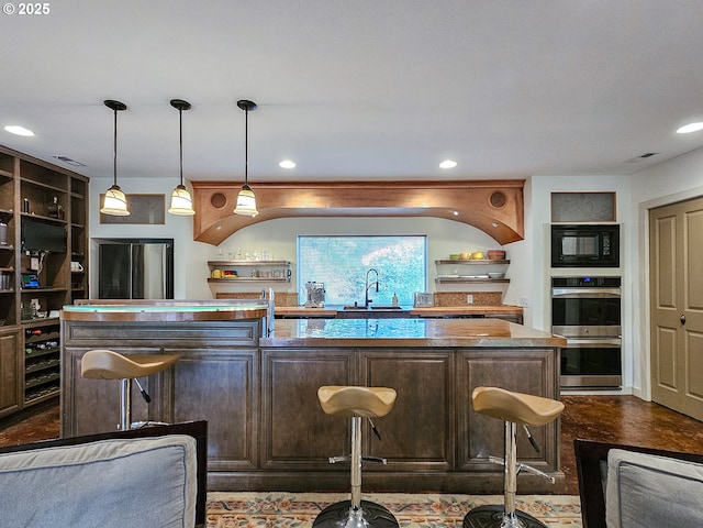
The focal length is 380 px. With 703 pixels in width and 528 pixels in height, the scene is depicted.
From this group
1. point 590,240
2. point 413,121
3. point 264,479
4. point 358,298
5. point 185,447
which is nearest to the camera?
point 185,447

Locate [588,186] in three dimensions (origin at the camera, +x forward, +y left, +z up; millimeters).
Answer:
(4445, -2754, 901)

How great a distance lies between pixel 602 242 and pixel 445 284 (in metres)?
1.96

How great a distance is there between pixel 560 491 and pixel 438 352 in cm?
115

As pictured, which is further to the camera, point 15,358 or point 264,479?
point 15,358

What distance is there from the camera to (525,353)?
8.00 ft

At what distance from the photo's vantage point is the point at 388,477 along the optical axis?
2.44 metres

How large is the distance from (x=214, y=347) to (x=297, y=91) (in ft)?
5.63

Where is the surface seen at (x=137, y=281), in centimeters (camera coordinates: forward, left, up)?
(452, 252, -20)

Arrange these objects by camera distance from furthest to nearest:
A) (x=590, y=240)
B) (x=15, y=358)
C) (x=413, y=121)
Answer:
(x=590, y=240), (x=15, y=358), (x=413, y=121)

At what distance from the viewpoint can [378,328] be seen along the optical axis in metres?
2.91

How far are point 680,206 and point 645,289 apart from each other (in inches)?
38.0

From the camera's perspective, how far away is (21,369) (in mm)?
3643

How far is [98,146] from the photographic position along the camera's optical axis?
3.49 meters

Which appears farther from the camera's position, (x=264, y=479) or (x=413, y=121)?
(x=413, y=121)

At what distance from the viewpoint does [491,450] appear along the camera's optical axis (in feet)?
7.95

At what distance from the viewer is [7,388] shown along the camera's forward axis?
11.5 feet

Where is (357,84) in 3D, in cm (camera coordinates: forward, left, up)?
(233, -4, 110)

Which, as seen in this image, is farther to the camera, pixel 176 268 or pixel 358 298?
pixel 358 298

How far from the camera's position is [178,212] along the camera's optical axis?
2900 mm

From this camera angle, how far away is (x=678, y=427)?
3.47 metres

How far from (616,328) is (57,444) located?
5.10 metres

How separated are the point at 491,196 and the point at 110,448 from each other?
459 cm
